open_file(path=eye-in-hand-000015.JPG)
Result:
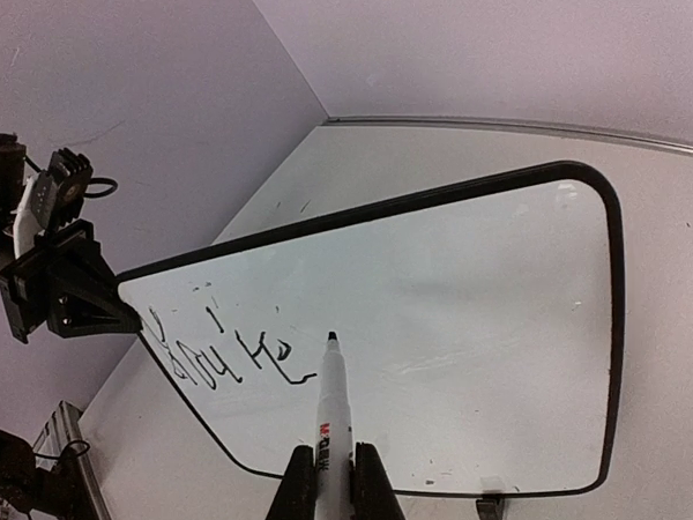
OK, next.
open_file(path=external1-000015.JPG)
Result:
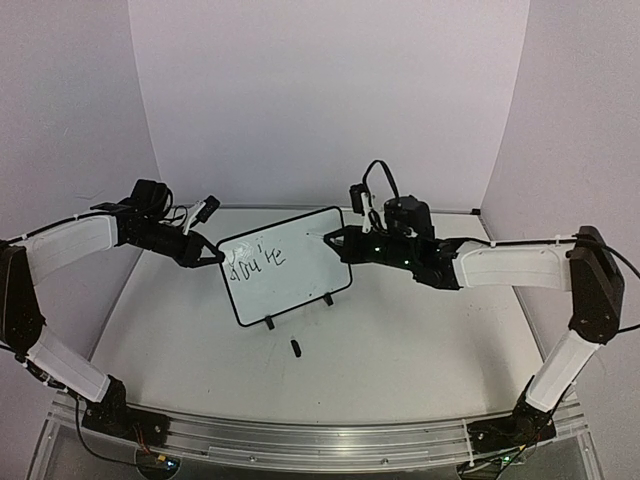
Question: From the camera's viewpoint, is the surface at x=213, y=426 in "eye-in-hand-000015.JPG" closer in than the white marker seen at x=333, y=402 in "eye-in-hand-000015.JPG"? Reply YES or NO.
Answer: NO

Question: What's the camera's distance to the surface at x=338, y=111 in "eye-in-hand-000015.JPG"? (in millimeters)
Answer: 764

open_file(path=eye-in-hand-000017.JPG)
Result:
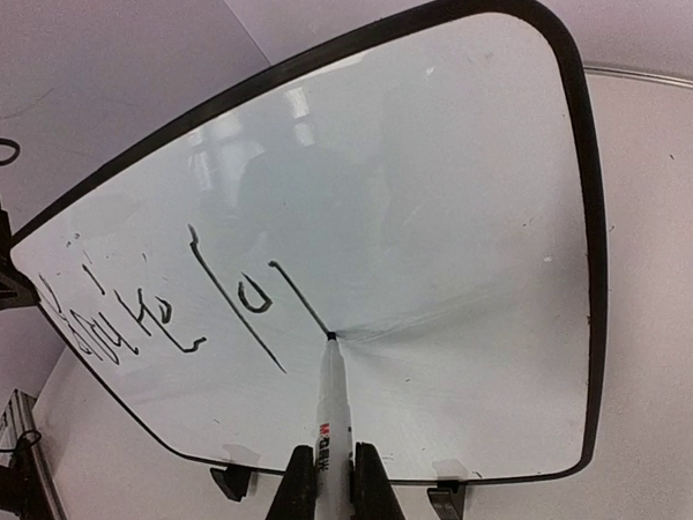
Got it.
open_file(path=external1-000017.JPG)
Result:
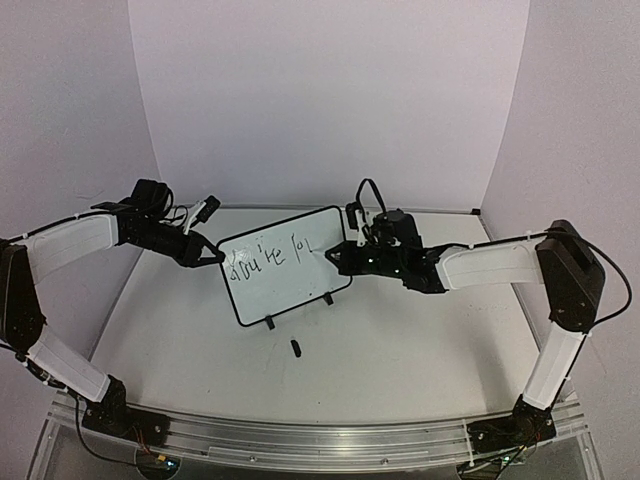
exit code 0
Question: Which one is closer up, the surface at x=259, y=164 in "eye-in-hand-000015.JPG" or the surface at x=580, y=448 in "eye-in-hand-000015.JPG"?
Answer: surface at x=580, y=448 in "eye-in-hand-000015.JPG"

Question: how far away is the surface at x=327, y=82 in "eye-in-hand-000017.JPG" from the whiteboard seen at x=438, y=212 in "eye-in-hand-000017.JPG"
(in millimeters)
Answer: 44

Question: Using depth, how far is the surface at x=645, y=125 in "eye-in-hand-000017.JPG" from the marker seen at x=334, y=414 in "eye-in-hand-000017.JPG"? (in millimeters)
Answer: 349

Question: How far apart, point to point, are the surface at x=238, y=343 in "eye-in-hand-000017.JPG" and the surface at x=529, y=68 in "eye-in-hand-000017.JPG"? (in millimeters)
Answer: 146

